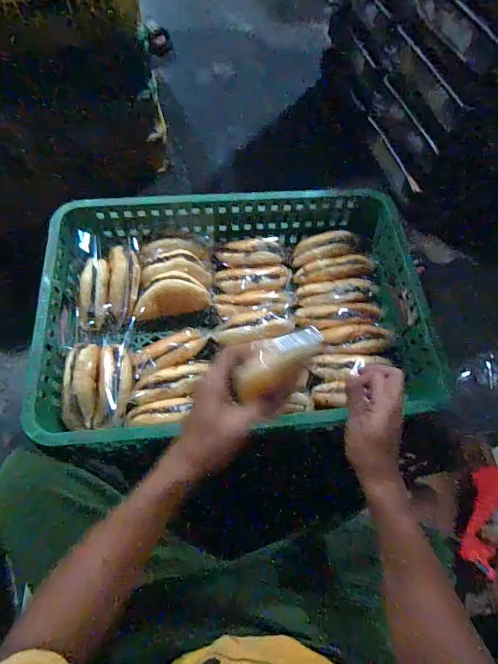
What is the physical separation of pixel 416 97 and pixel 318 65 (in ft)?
1.46

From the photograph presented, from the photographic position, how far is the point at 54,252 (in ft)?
1.99

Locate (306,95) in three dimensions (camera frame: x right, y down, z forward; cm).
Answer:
(20.0, -83.0, 130.0)

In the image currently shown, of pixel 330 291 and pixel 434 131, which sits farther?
pixel 434 131

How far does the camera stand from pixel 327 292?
698 millimetres

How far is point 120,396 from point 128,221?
33.3cm

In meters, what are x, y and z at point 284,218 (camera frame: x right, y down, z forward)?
(0.070, -0.223, 0.727)

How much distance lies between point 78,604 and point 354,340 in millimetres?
502

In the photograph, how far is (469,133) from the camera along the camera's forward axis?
0.90 m

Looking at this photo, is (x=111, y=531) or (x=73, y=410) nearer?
(x=111, y=531)

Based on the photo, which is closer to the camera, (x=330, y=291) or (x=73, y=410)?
(x=73, y=410)

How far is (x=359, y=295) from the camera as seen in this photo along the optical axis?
0.68m

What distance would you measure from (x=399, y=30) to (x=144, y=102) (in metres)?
0.72

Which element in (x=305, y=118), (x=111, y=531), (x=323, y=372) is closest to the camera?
(x=111, y=531)

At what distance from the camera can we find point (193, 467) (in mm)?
385

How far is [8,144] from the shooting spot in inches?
37.54

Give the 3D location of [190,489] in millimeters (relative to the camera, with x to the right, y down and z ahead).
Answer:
(-63, 171, 400)

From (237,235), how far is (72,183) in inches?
25.19

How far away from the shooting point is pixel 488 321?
1028mm

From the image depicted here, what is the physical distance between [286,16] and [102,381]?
2.09 meters

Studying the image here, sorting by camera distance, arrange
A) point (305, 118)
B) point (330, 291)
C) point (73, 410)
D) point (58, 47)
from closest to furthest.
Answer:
1. point (73, 410)
2. point (330, 291)
3. point (58, 47)
4. point (305, 118)

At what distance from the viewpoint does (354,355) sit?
24.67 inches

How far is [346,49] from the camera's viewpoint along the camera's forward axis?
1.20m
